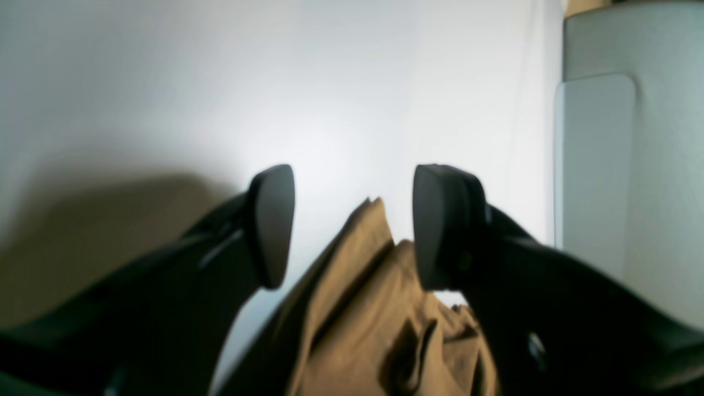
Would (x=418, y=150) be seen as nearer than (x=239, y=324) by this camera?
No

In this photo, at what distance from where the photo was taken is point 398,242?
8.33 inches

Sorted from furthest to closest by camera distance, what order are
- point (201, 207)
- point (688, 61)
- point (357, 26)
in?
point (688, 61) → point (357, 26) → point (201, 207)

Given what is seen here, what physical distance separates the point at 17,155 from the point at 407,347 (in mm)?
221

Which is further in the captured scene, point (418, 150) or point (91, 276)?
point (418, 150)

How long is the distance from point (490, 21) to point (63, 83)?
1.171 feet

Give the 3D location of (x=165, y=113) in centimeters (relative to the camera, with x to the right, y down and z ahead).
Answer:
(-7.4, -3.4, 11.4)

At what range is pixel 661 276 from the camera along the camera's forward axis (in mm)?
586

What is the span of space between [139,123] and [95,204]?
32mm

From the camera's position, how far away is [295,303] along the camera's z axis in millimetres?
156

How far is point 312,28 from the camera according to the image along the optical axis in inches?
6.27

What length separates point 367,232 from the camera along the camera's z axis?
0.617ft

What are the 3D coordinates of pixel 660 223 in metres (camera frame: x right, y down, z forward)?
(0.573, 0.042, 0.557)

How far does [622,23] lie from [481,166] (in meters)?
0.455

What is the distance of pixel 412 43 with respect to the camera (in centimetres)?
22.0

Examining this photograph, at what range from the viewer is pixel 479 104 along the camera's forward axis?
300mm

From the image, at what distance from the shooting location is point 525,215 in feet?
1.344

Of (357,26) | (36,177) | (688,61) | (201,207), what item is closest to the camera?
(36,177)

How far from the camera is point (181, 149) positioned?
11.8 cm

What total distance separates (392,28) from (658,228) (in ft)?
2.222

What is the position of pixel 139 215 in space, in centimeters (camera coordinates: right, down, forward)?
(-8.0, 0.5, 10.8)

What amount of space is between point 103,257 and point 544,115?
0.550 metres

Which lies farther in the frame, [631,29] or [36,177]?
[631,29]
